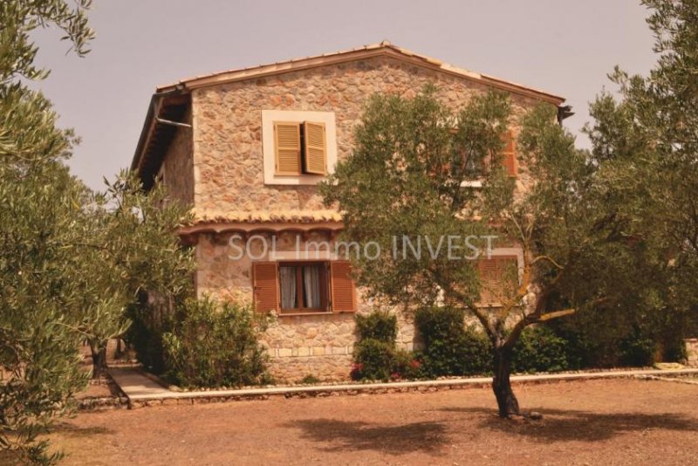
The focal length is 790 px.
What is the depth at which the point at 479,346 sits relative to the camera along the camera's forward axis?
17578mm

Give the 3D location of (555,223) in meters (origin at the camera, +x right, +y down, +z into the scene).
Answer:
(2.93, -0.13, 11.25)

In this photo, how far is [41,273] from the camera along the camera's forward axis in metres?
5.59

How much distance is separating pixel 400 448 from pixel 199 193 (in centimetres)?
865

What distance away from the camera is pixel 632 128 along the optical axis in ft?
33.3

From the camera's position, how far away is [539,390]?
15844mm

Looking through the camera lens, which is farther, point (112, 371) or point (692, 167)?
point (112, 371)

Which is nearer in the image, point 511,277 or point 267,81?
point 511,277

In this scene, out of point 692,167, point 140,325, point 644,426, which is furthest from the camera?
point 140,325

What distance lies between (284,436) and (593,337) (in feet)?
15.7

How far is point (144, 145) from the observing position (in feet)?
69.1

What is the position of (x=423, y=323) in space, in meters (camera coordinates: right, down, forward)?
(1.65, 2.00, 17.53)

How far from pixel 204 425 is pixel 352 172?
456cm

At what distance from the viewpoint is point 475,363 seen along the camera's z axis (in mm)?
17578

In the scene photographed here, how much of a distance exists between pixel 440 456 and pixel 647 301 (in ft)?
11.7

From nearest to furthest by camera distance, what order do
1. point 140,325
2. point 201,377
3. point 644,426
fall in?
point 644,426 < point 201,377 < point 140,325

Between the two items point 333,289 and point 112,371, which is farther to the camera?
point 112,371

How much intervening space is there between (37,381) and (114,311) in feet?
4.49

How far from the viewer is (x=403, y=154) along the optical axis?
1102 centimetres

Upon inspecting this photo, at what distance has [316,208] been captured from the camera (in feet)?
58.4

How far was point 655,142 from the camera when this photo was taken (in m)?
9.67

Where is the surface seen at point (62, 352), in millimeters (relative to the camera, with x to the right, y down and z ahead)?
(-1957, 813, 5402)

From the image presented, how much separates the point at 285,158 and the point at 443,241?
8.33m
